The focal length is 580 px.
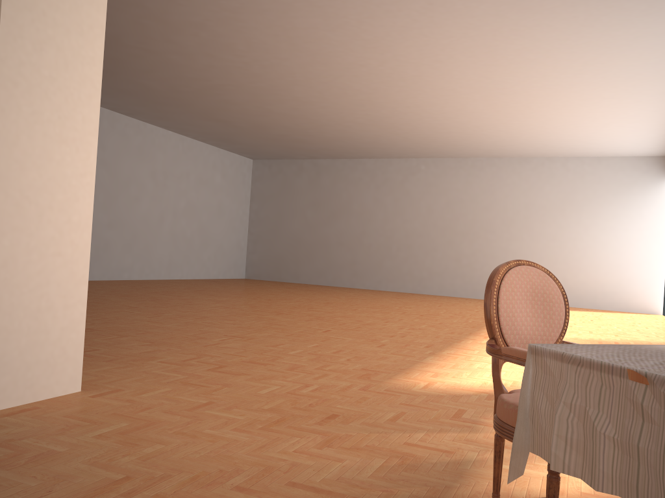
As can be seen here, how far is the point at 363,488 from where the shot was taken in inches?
88.1

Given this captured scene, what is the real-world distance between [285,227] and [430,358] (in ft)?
44.9

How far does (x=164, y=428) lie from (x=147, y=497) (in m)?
0.79

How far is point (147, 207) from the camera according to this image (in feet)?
48.6

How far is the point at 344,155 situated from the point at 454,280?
4.96m

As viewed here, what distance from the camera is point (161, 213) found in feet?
50.2

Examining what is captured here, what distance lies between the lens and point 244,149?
17472 millimetres

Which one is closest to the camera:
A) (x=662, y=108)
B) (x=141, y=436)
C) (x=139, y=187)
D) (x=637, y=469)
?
(x=637, y=469)

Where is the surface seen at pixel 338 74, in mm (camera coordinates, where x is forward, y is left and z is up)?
(9743, -93, 3080)

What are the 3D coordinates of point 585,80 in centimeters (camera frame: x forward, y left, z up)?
(925, -406, 282)

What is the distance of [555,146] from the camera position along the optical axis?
14.2 m

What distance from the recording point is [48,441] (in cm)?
252

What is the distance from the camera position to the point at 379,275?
1740cm

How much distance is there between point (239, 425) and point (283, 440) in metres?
0.31

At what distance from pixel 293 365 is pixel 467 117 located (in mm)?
8816

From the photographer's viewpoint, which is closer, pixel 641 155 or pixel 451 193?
pixel 641 155

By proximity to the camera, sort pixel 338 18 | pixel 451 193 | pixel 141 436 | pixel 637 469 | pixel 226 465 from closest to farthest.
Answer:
pixel 637 469 → pixel 226 465 → pixel 141 436 → pixel 338 18 → pixel 451 193

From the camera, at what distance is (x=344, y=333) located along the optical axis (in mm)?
6828

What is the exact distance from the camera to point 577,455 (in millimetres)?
1465

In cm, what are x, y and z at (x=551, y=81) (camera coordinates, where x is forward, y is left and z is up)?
(939, -357, 285)

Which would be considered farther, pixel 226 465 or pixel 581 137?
pixel 581 137

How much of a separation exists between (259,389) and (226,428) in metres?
0.88

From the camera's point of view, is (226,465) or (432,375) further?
(432,375)
